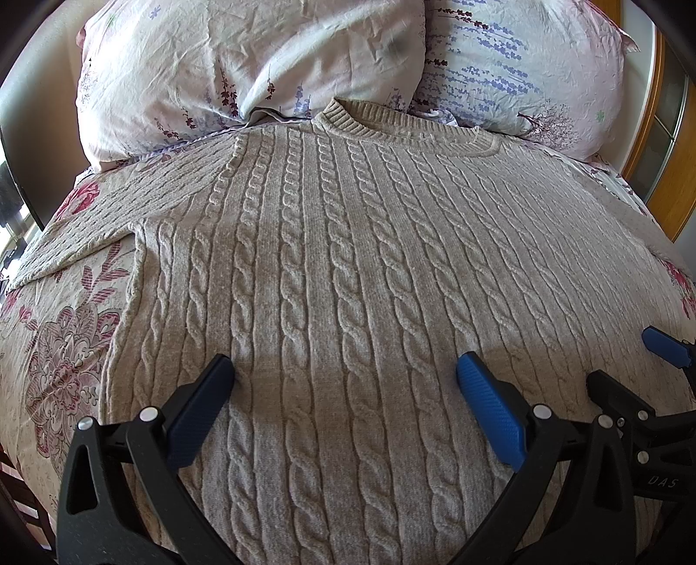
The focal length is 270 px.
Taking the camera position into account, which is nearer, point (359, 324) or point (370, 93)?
point (359, 324)

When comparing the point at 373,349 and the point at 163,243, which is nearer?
the point at 373,349

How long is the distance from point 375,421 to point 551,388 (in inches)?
3.49

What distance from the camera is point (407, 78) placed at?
240 mm

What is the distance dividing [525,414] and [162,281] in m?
0.174

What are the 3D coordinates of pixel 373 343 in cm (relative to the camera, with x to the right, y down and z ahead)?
(1.1, 2.5, 11.2)

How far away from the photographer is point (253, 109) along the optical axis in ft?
0.832

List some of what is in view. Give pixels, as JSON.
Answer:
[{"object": "floral bedspread", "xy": [65, 347]}, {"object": "beige cable-knit sweater", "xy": [348, 282]}]

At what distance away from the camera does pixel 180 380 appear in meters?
0.096

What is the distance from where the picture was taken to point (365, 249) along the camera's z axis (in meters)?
0.144

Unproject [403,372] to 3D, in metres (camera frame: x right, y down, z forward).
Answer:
(0.023, 0.036, 0.105)

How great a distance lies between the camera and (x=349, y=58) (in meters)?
0.212

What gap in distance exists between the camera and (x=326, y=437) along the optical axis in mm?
88

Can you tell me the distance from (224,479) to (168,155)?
35.0 cm

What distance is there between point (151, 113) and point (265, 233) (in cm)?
26.9

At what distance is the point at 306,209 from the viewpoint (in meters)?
0.164

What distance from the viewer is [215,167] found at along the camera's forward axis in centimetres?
20.8
